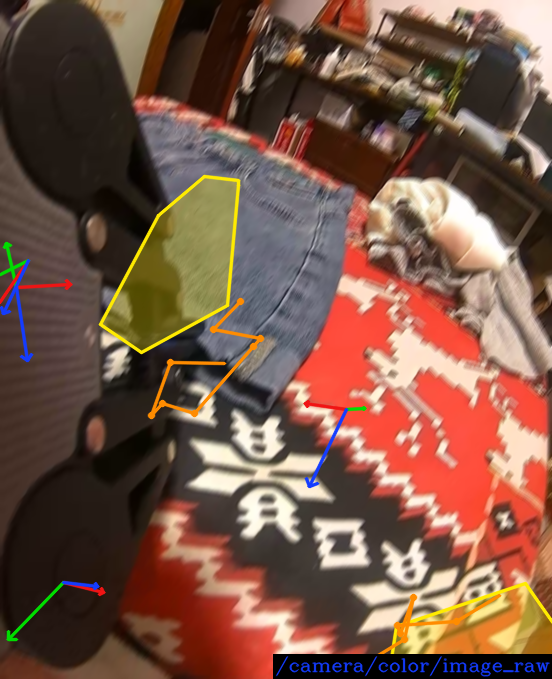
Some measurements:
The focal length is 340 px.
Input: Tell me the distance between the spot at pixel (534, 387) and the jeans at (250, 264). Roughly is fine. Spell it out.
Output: three hundred millimetres
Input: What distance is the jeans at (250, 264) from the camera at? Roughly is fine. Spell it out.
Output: two hundred thirty-one millimetres
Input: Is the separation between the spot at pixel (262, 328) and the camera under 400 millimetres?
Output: yes
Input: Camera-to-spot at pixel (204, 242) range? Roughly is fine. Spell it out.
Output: two hundred thirty-three millimetres
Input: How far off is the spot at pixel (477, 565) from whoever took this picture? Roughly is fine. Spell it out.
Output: one hundred twenty-nine millimetres
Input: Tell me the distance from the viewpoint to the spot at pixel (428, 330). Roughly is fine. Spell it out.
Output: two hundred seventy-six millimetres
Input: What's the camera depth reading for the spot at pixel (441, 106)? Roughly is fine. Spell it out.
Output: one thousand one hundred thirty-nine millimetres
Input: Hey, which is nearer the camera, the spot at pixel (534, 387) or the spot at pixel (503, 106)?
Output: the spot at pixel (534, 387)
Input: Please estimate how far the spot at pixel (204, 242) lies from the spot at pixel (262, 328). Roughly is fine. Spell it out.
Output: eighty-eight millimetres
